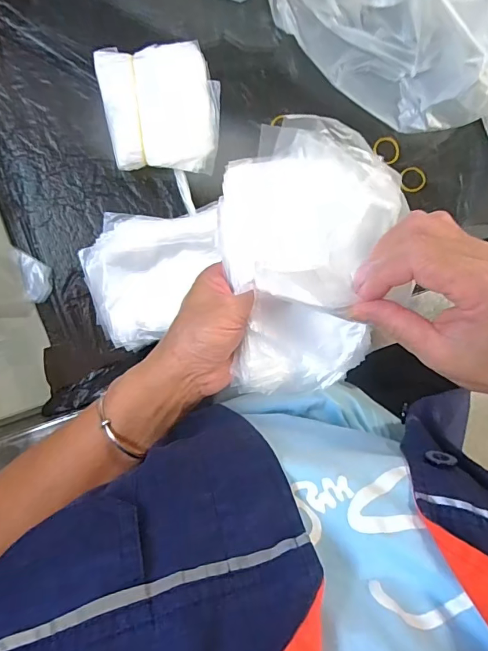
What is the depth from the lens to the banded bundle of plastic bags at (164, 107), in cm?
38.9
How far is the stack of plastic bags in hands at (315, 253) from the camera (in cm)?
29.4
